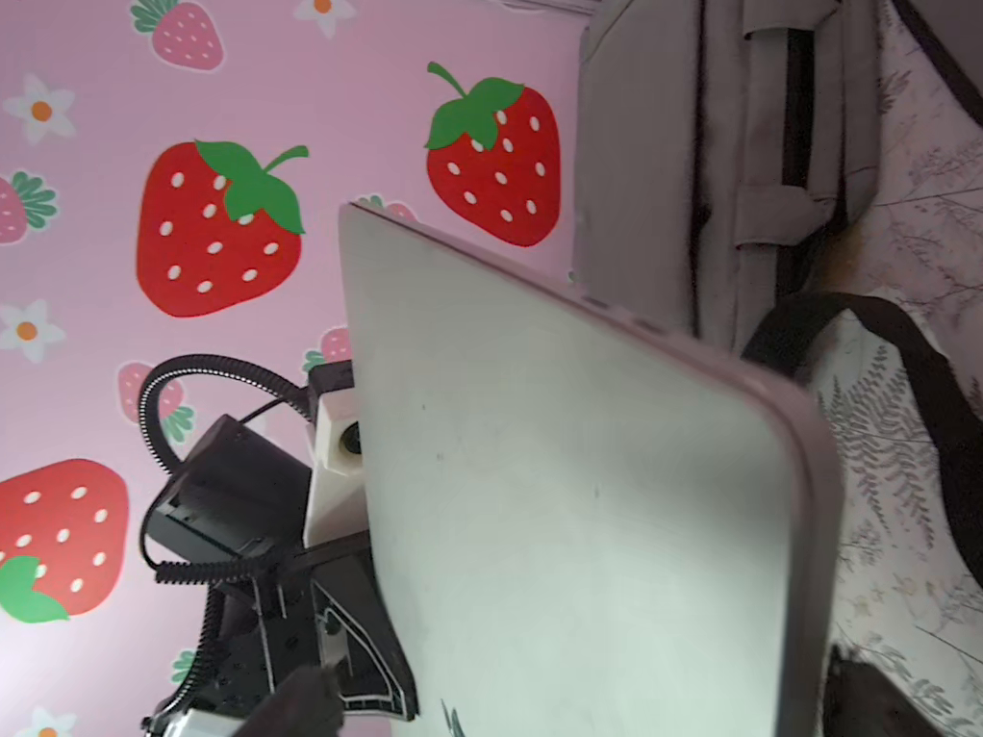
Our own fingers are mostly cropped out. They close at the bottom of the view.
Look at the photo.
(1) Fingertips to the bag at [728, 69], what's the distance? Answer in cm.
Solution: The Euclidean distance from the gripper fingertips to the bag at [728, 69] is 44.5 cm.
